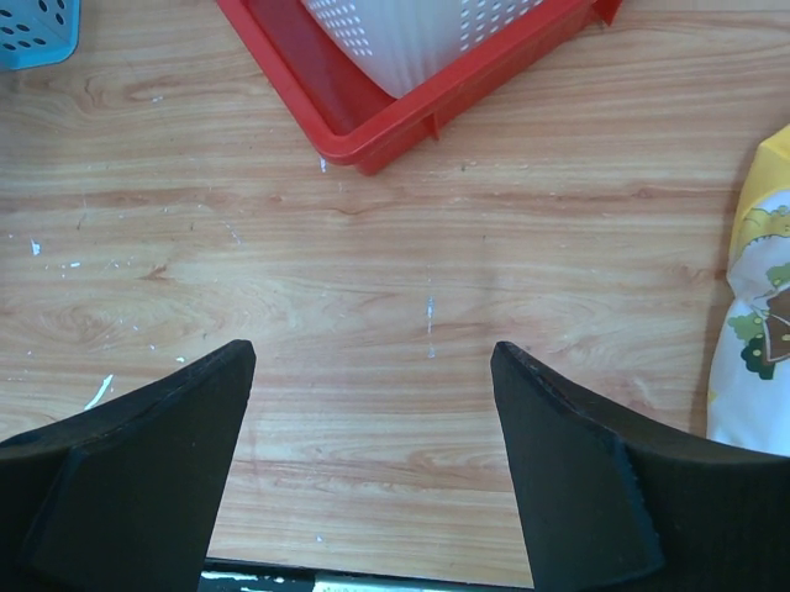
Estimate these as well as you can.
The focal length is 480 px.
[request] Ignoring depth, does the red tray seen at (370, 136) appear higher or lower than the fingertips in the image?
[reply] higher
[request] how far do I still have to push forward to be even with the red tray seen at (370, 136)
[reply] 6.6 in
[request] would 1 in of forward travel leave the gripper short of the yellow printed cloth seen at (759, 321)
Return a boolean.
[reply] true
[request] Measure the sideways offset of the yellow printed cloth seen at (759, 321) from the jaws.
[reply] right 8.4 in
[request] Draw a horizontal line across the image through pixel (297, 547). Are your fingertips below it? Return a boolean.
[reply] false
